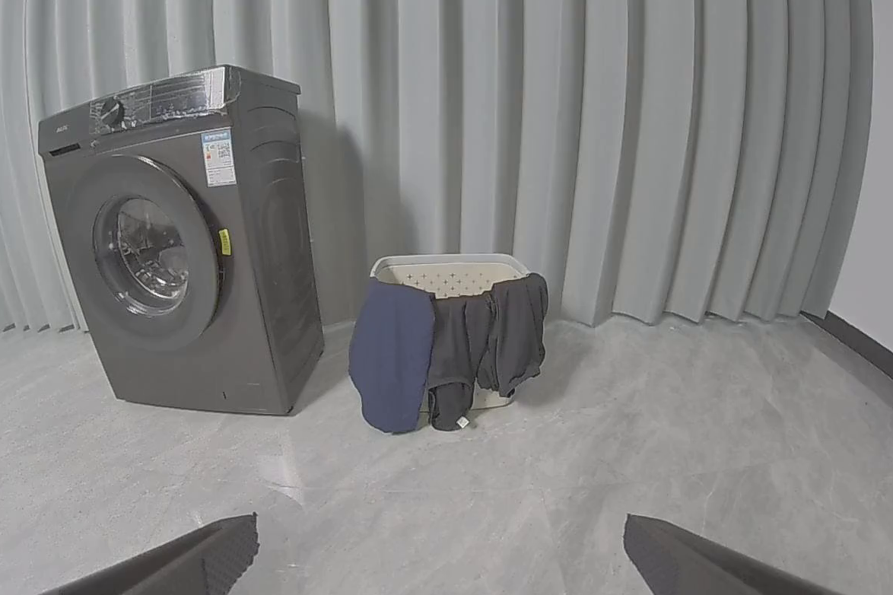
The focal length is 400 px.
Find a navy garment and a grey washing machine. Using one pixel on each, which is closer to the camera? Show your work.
Navy garment: pixel (392, 340), depth: about 86.6 cm
Grey washing machine: pixel (179, 202), depth: about 70.7 cm
Depths: 70.7 < 86.6
Closer to the camera: grey washing machine
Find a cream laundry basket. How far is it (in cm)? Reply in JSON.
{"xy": [447, 275], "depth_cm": 110.5}
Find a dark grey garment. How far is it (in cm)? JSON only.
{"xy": [462, 319], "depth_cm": 86.7}
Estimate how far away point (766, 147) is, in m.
1.118
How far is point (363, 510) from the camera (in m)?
0.740
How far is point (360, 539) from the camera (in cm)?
67.9
